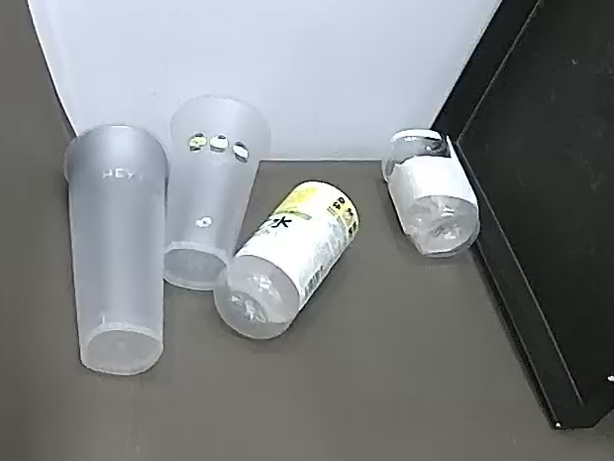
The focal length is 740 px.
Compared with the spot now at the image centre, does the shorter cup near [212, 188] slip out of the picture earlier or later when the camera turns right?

earlier

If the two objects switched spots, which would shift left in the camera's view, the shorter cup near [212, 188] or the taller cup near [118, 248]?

the shorter cup

